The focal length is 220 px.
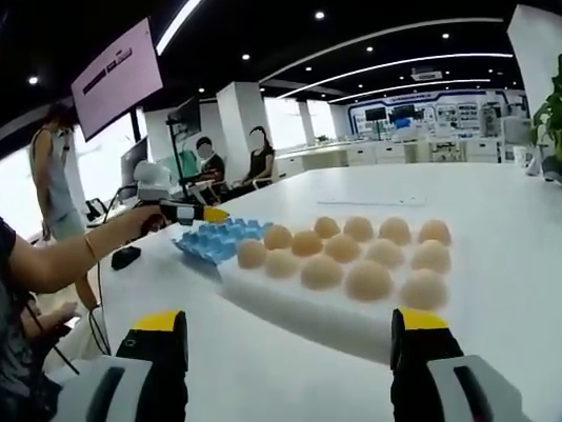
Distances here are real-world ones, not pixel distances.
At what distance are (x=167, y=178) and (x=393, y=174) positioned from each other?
2.517 feet

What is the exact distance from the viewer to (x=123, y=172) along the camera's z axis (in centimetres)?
88.0

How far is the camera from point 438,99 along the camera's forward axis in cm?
462.6

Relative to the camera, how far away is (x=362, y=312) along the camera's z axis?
16.1 centimetres

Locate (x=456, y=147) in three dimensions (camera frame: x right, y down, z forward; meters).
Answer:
(2.320, -0.840, 2.190)

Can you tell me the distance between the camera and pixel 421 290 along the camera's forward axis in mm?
143

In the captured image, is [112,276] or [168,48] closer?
[112,276]

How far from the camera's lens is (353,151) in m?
2.807

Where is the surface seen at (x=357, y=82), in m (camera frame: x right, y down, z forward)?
(2.117, -3.616, 5.236)

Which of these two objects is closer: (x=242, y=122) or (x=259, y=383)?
(x=259, y=383)

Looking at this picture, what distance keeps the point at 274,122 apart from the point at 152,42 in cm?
500.6

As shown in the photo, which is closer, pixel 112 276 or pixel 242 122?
pixel 112 276

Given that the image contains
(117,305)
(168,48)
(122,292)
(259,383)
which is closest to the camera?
(259,383)

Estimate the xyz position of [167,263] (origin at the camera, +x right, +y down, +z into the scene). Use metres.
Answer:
(-0.244, 0.113, 0.426)

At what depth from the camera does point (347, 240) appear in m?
0.255

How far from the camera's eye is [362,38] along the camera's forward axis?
2.855m

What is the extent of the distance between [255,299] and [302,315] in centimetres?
6.8

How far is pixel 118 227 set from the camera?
34.4cm

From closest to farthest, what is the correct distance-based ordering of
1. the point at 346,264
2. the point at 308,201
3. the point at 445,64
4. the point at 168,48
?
the point at 346,264, the point at 308,201, the point at 168,48, the point at 445,64

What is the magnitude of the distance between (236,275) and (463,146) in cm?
289.4

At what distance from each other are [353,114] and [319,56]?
220.4cm

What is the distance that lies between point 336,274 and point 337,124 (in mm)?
6044

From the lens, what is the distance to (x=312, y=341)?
182 millimetres
